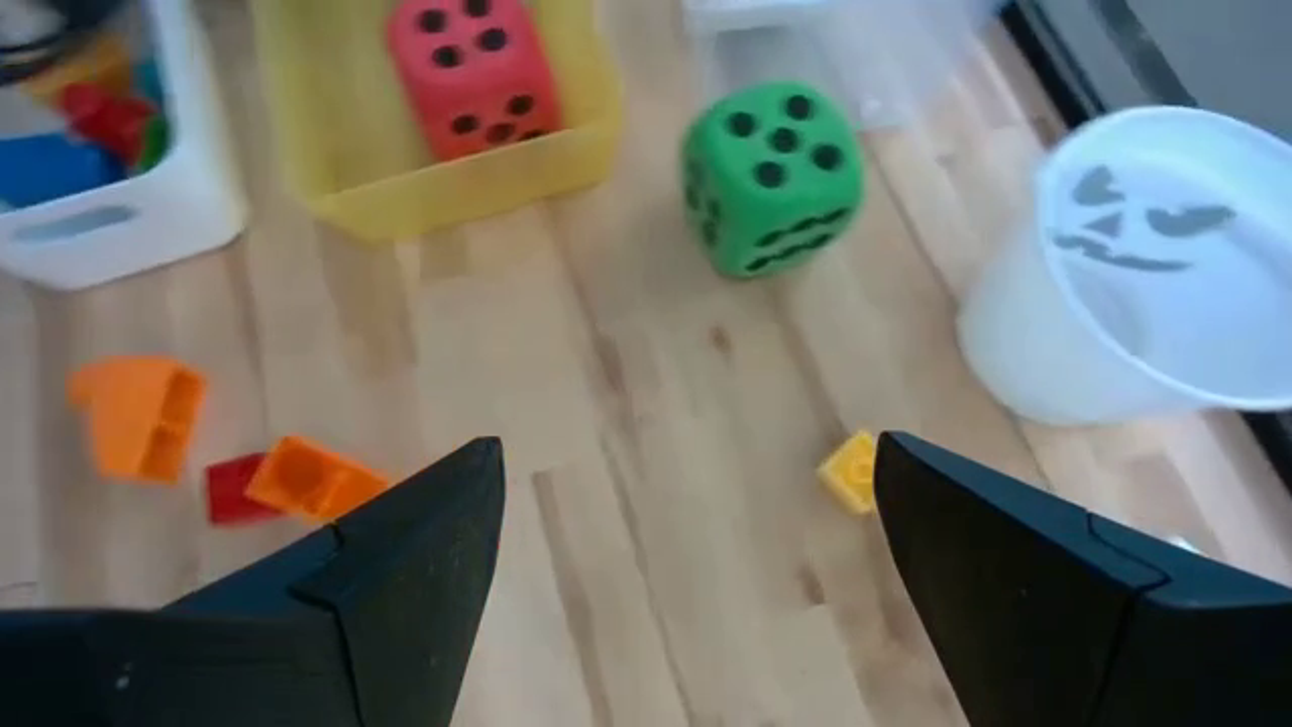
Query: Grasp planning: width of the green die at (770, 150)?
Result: 9.9 cm
